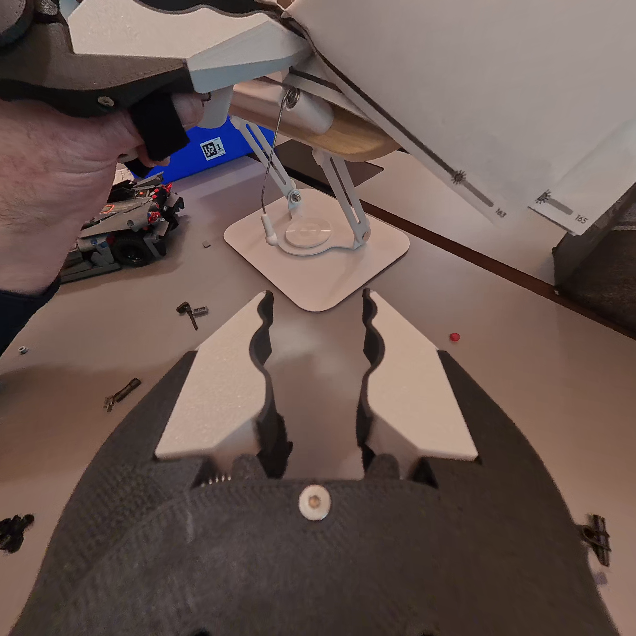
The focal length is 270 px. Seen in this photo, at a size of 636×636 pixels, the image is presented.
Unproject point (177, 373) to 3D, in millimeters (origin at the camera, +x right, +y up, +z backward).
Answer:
(-43, -17, -82)

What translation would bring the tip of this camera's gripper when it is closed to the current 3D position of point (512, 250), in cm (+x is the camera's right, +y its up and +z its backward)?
(22.0, 6.2, -15.0)

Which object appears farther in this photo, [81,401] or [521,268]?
[521,268]

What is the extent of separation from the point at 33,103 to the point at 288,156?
471 millimetres

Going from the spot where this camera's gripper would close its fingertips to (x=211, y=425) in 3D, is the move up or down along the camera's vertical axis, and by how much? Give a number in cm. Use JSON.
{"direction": "down", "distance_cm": 4.2}

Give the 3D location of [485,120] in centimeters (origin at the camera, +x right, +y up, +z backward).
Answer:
(7.2, 8.5, -11.4)

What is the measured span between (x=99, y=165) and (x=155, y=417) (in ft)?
0.517

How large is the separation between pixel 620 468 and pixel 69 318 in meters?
0.531

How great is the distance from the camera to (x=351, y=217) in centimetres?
28.0

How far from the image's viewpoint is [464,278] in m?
0.286

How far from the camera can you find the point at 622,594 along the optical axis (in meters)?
0.142

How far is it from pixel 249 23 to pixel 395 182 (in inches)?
13.80

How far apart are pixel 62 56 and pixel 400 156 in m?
0.481

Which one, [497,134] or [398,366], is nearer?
[398,366]

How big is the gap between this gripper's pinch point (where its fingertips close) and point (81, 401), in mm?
265

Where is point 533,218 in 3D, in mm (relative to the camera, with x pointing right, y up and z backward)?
(266, 123, -330)

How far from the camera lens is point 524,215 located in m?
0.336

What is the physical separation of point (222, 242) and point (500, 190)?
0.343 metres

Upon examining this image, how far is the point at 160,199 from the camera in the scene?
364 mm

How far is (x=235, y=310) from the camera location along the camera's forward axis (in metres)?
0.301

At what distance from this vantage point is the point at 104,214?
33.5 centimetres

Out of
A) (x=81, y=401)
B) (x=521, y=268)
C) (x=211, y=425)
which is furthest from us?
(x=521, y=268)

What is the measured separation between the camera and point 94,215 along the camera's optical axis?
18.0cm

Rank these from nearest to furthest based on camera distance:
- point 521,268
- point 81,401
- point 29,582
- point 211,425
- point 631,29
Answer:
point 211,425
point 631,29
point 29,582
point 81,401
point 521,268

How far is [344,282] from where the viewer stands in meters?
0.301

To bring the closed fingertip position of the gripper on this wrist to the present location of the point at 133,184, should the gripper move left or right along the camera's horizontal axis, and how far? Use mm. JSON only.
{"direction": "left", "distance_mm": 246}

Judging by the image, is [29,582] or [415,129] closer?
[415,129]
